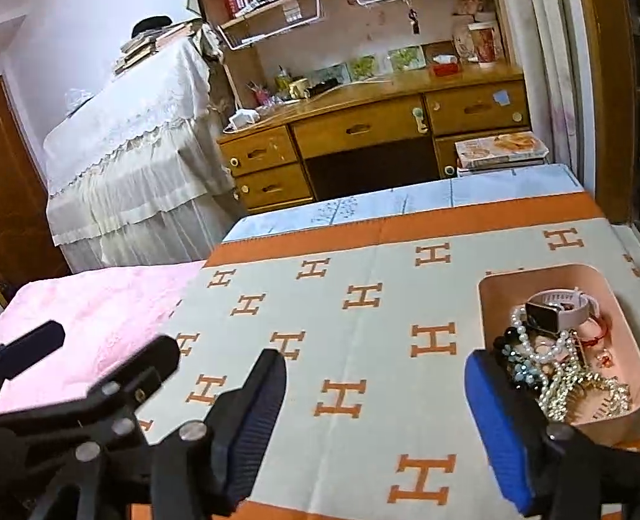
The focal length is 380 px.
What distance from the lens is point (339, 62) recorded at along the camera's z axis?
5.348ft

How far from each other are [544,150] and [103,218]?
200.4cm

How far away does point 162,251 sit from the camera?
176.6 cm

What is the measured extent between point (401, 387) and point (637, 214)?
97.2 centimetres

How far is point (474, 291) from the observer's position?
399 mm

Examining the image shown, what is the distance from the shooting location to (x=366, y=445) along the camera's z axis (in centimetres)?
29.6

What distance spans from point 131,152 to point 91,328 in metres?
0.988

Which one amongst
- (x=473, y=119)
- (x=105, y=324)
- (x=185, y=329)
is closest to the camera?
(x=185, y=329)

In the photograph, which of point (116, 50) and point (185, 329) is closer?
point (185, 329)

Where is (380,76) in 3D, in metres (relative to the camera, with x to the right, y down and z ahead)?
(0.247, -0.815, 1.535)

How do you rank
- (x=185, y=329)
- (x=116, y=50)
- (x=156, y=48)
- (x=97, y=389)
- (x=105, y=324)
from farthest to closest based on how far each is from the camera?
(x=116, y=50), (x=156, y=48), (x=105, y=324), (x=185, y=329), (x=97, y=389)

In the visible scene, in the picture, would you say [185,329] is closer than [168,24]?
Yes

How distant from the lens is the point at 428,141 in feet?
4.200

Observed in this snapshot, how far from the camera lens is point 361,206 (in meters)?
0.671

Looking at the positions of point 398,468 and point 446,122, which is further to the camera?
point 446,122

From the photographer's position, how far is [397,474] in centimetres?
26.3

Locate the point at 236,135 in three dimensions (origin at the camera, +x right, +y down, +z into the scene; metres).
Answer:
(-0.340, -0.487, 1.431)

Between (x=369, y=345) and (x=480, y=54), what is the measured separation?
1240mm

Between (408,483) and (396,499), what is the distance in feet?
0.053

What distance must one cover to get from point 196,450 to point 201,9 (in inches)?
69.85

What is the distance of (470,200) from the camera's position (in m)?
0.565

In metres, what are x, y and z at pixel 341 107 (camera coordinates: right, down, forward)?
(0.063, -0.528, 1.247)

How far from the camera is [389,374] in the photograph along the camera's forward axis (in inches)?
13.81
